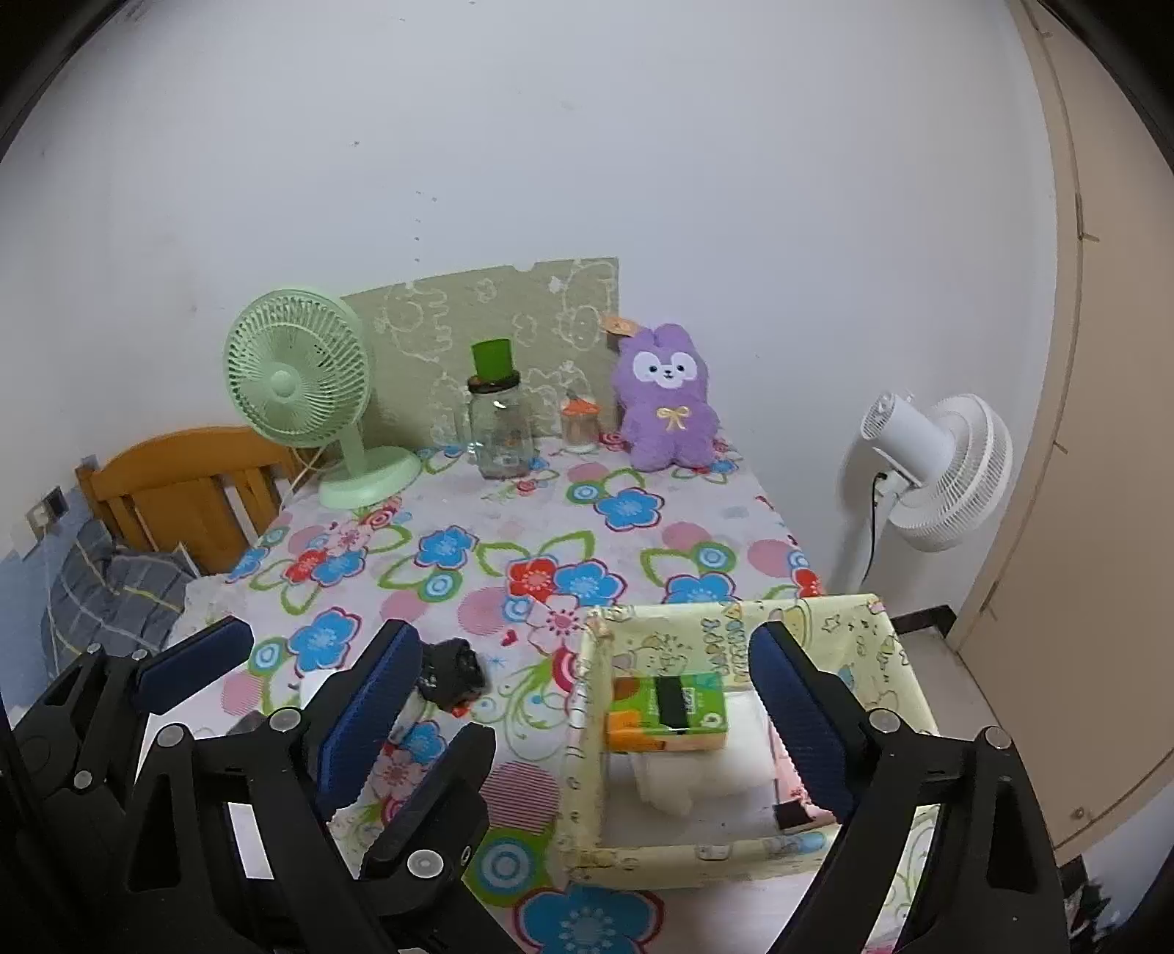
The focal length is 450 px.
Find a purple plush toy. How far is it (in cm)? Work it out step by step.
Position in the image: (662, 376)
Opposite edges: (623, 405), (707, 392)
Apparent size = √((707 - 623)² + (405 - 392)²) = 85 px
Actual size ≈ 12.0 cm
Depth = focal length × actual size / apparent size = 450 × 12.0 / 85 = 63.5 cm
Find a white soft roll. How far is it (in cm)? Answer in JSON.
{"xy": [670, 780], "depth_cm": 22.8}
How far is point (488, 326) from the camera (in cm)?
64.9
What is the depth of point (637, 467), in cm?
61.4
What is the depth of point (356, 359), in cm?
47.3
